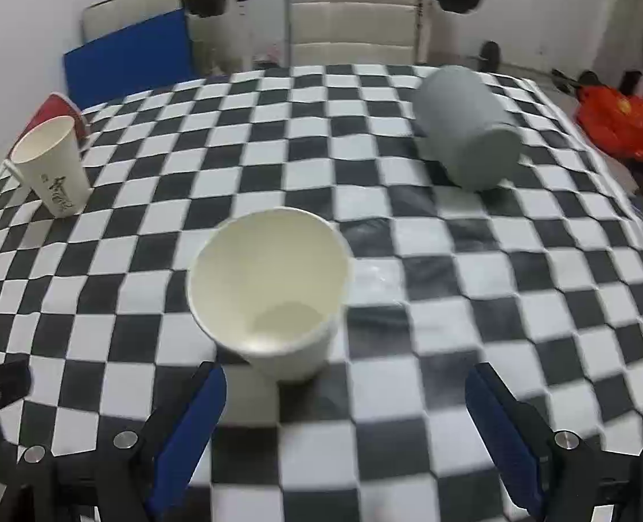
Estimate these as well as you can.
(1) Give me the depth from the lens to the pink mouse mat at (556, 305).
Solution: No pink mouse mat in view, so I can't say.
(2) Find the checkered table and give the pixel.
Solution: (462, 284)
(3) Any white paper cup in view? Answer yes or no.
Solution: Yes
